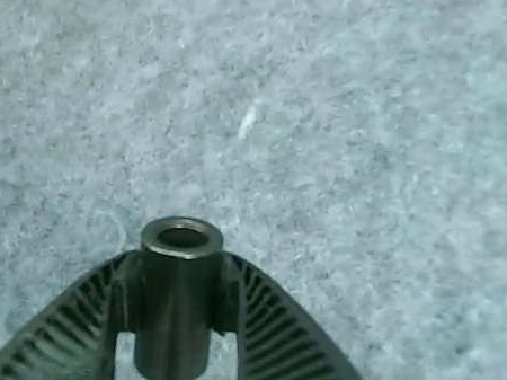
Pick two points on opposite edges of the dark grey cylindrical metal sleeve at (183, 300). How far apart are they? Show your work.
Real size ~ 1.6 cm
Opposite edges: (141, 298), (213, 303)
Apparent size = sqrt((213 - 141)**2 + (303 - 298)**2) = 72 px
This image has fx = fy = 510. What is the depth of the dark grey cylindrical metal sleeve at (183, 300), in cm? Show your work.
Depth = focal length * real size / apparent size = 510 * 1.6 / 72 = 11.3 cm
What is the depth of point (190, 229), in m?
0.119
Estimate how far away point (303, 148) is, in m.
0.154
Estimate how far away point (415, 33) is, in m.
0.150
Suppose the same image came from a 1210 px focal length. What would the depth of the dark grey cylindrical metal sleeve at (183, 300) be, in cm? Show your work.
Depth = focal length * real size / apparent size = 1210 * 1.6 / 72 = 26.9 cm
